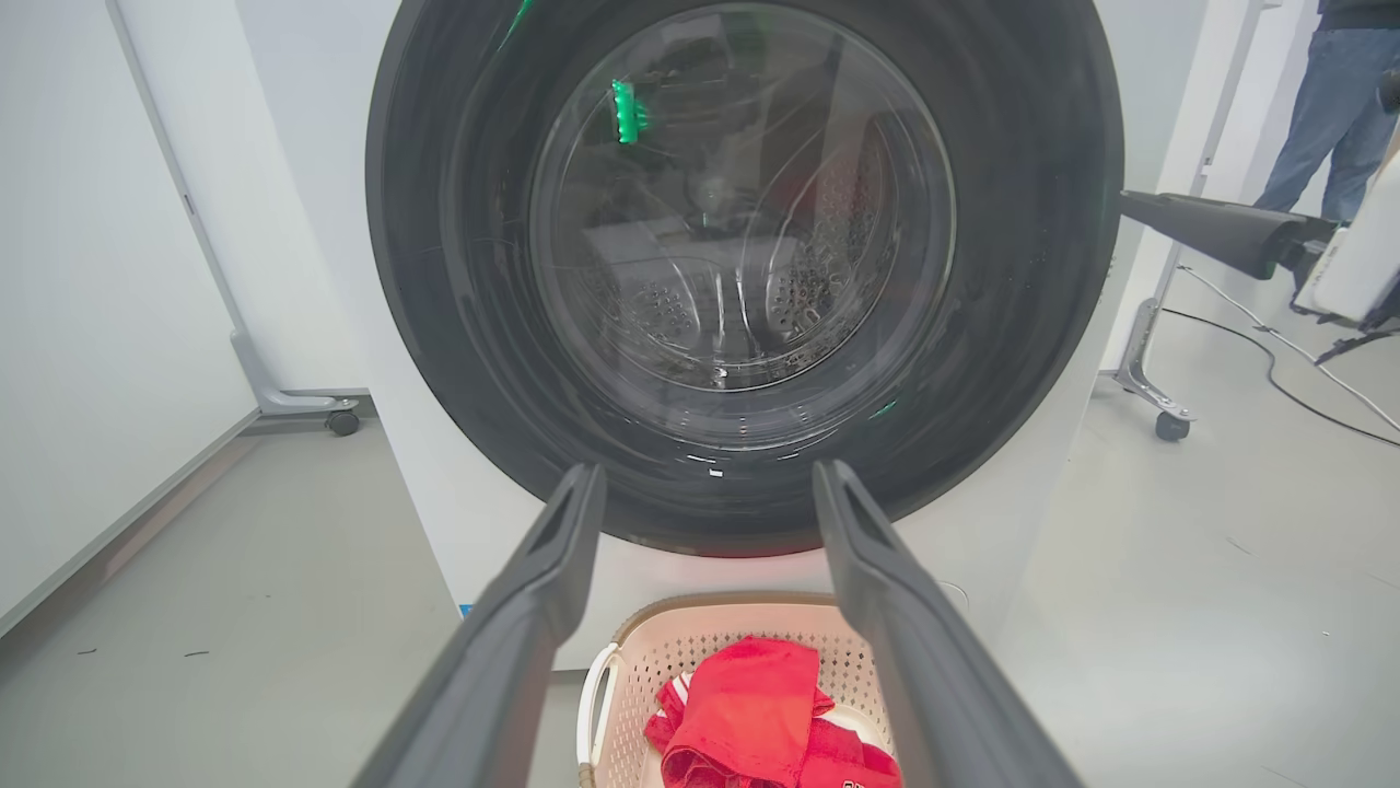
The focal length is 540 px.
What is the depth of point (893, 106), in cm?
33.6
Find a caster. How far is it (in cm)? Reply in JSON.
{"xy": [1174, 428], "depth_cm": 96.9}
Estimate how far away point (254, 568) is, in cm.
76.0
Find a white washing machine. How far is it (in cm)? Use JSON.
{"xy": [736, 231], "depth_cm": 40.9}
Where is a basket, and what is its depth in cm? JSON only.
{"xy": [683, 627], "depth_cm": 51.2}
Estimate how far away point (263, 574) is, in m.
0.752
